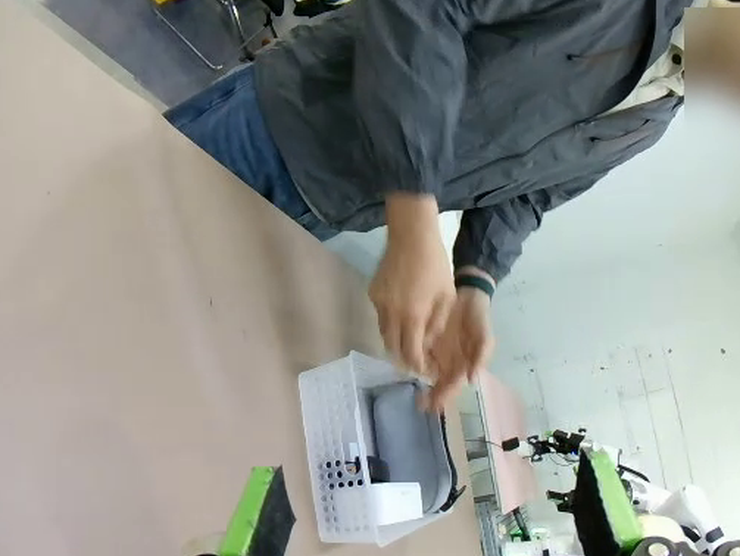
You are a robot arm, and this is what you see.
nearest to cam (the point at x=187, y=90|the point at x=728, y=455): The point at x=187, y=90
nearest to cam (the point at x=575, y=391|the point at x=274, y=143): The point at x=274, y=143
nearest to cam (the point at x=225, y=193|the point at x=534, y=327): The point at x=225, y=193
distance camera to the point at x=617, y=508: 0.3 feet
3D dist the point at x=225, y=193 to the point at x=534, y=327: 11.5 feet
